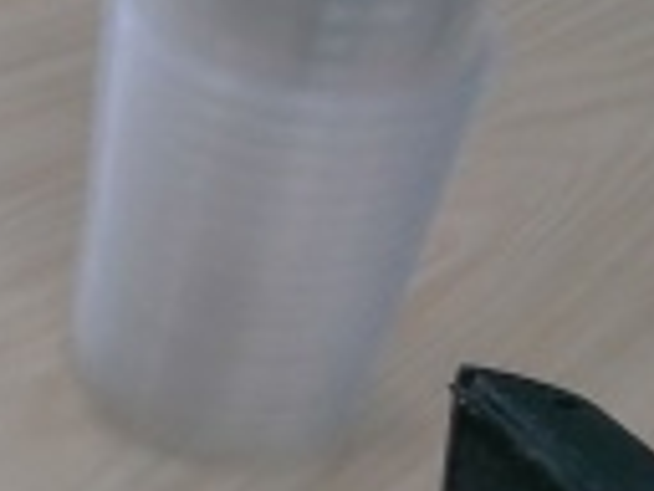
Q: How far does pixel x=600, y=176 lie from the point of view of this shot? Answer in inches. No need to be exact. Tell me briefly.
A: The distance between the lens and pixel x=600, y=176 is 15 in.
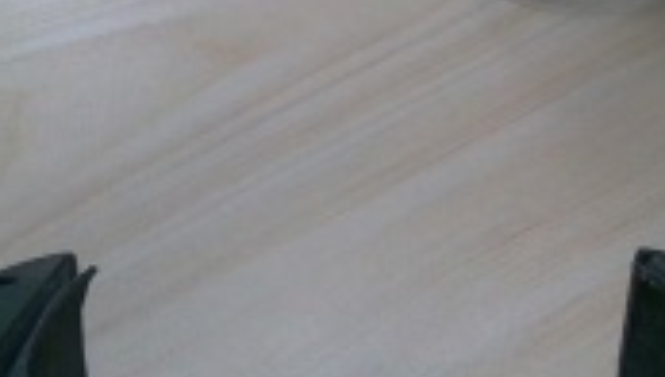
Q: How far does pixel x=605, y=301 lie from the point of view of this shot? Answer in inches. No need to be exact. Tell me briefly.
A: The distance between the lens and pixel x=605, y=301 is 7 in.
